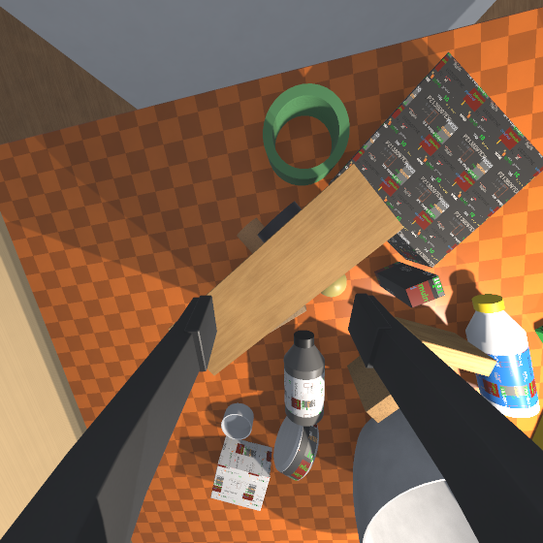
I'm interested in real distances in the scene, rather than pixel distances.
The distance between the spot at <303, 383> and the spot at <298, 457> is 10cm.
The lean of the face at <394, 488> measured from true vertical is 1°.
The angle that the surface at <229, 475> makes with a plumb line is 90°.
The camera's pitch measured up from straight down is 13°.
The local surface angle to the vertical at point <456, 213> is 90°.
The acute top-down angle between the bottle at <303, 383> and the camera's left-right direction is 88°.
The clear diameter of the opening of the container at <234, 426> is 5cm.
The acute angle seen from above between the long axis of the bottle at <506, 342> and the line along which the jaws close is 69°.
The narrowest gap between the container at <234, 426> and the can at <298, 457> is 4cm.
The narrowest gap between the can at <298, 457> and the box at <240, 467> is 3cm.
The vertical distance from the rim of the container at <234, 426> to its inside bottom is 2cm.
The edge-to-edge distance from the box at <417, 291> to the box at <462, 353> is 5cm.
